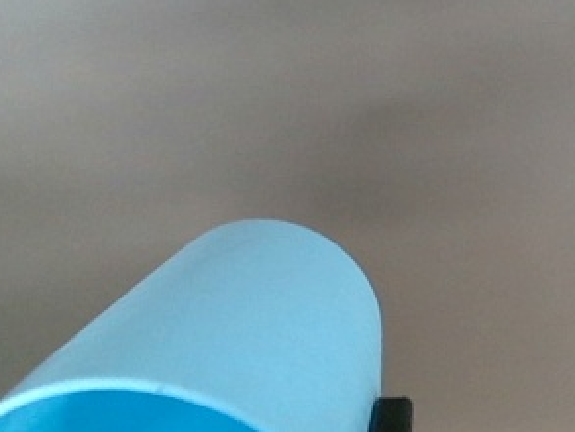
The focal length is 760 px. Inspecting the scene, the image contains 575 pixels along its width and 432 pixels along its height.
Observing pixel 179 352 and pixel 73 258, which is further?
pixel 73 258

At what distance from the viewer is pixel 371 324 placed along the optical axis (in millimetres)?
179

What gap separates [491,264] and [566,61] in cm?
11.6

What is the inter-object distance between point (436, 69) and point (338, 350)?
0.784 ft

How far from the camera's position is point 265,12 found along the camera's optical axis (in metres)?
0.376

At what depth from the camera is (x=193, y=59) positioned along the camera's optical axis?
40.1cm

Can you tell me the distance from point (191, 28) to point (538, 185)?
193 mm

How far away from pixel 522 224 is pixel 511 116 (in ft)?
0.192

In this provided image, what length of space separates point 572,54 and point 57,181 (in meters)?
0.297

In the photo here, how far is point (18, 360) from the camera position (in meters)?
0.537

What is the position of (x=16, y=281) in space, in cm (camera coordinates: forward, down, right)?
(50.8, 3.9, -16.4)

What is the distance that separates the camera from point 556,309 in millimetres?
393

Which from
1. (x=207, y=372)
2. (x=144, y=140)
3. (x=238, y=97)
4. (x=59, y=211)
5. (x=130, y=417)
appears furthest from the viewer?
(x=59, y=211)

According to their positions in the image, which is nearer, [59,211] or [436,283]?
[436,283]

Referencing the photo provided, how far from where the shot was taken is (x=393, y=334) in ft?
1.421

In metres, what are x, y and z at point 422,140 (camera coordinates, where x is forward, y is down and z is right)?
(0.378, -0.038, 0.068)

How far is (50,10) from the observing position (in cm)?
41.6

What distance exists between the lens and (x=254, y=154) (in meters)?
0.414

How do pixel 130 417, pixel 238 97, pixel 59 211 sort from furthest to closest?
pixel 59 211, pixel 238 97, pixel 130 417

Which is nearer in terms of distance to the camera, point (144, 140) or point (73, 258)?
point (144, 140)

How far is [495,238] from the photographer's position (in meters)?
0.387

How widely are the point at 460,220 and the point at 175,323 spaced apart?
274mm

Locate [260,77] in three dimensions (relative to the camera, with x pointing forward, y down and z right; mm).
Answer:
(393, -71, -13)
